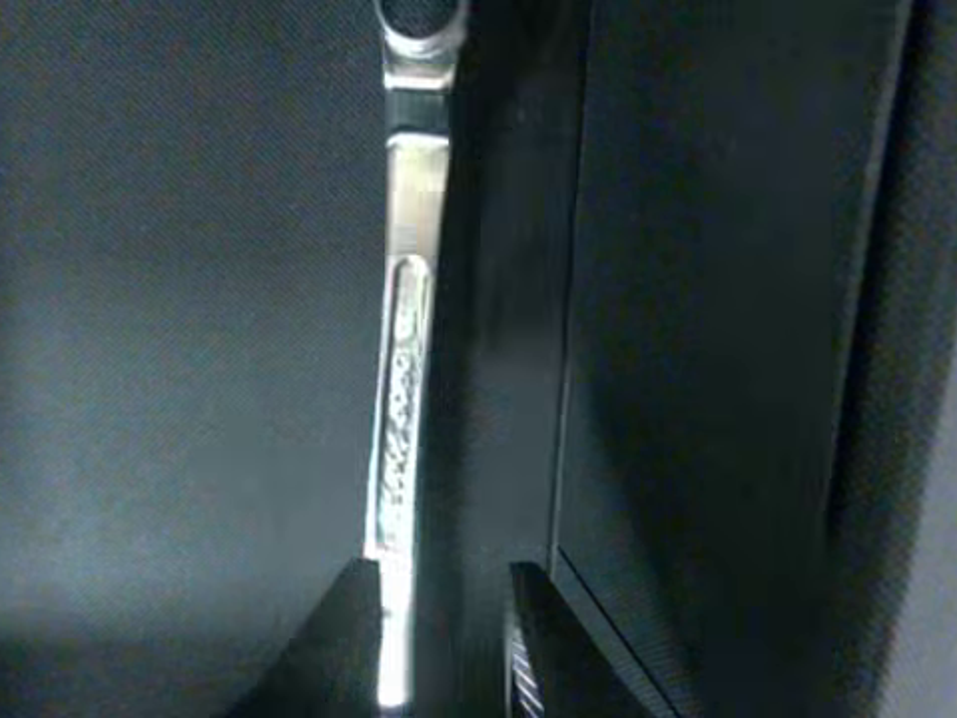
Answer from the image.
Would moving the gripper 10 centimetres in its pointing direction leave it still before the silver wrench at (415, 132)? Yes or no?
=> no
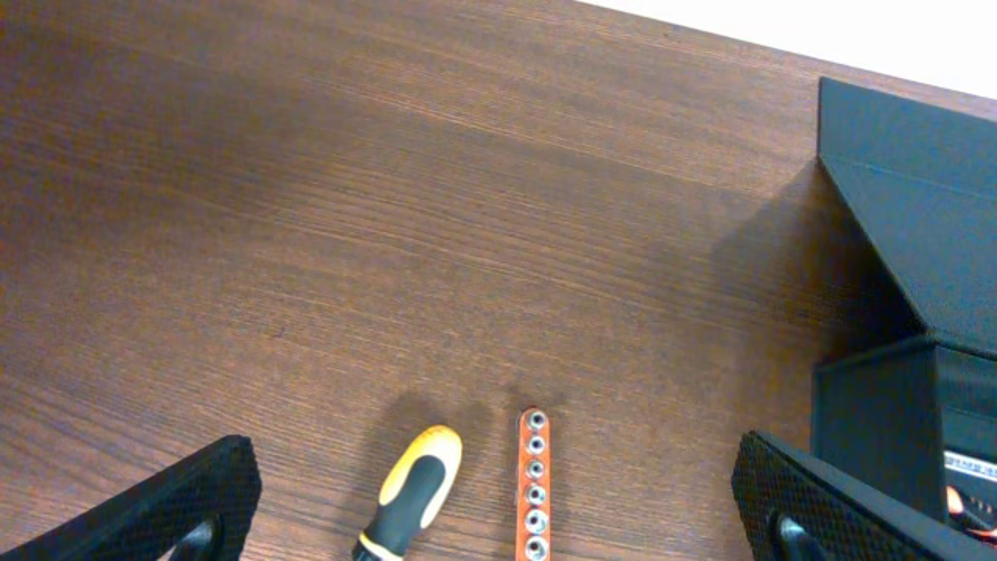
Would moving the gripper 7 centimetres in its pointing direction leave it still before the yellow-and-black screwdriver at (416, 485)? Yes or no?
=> yes
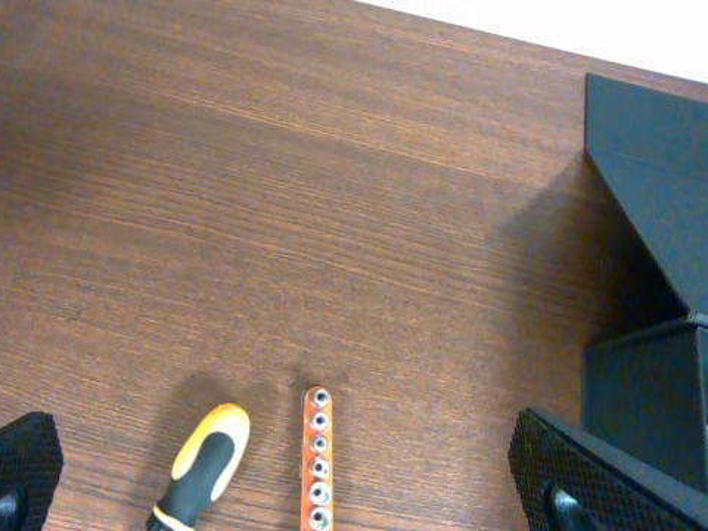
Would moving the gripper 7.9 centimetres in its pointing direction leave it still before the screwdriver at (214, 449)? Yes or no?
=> yes
